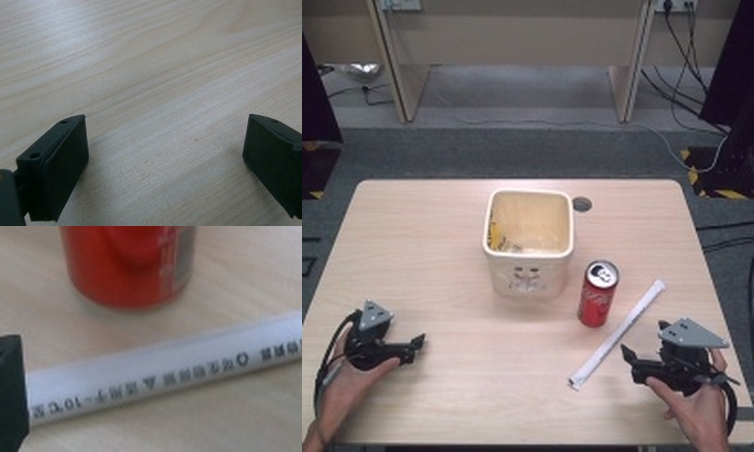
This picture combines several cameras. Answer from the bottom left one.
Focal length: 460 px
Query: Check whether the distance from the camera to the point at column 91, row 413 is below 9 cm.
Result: No.
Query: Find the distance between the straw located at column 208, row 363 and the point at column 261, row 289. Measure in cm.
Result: 5.6 cm.
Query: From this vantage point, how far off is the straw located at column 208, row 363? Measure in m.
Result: 0.171 m.
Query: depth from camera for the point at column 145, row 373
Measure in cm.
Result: 16.7 cm.
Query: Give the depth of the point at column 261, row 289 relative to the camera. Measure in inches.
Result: 8.1 in.
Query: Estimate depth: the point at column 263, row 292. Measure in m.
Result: 0.206 m.
